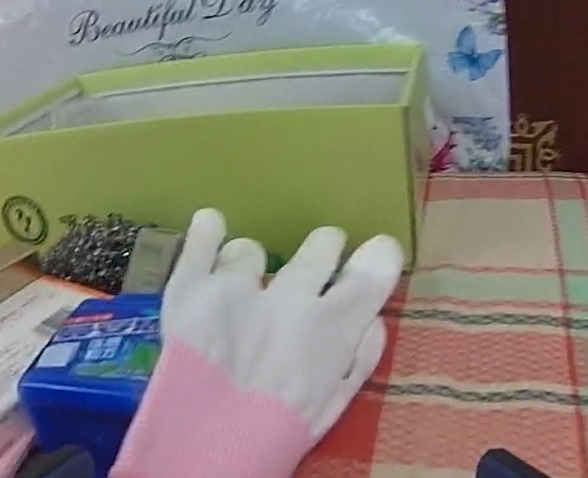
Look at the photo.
What distance is there between the point at (486, 370) and the white-and-pink glove seen at (262, 346)?
about 0.100 m

Estimate depth: the white-and-pink glove seen at (262, 346).
about 0.219 m

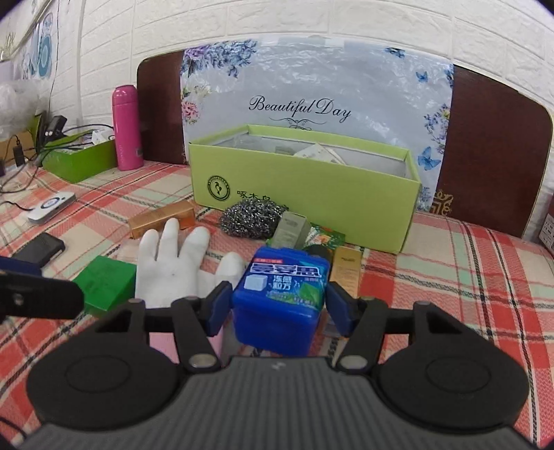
What distance is there between the light green box seen at (305, 194) and the blue tub seen at (280, 294)?
about 0.170 m

Estimate depth: the point at (117, 79).
about 0.515 m

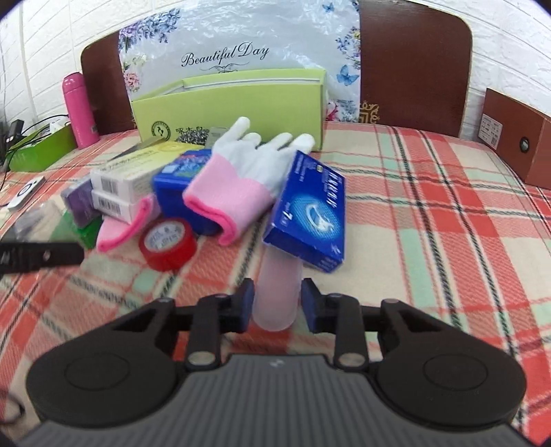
What distance is there between the point at (287, 115) and the red tape roll seen at (168, 244)?
about 0.203 m

Estimate depth: the red tape roll seen at (168, 244).
about 0.183 m

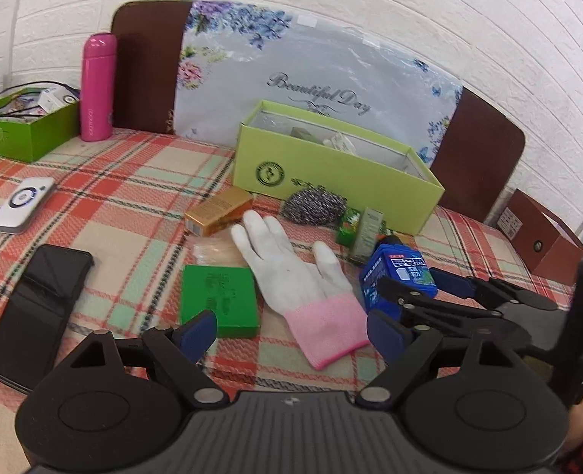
What distance is there between the point at (163, 282) and the point at (428, 91)?
about 0.461 m

Estimate depth: the point at (307, 334).
about 0.213 m

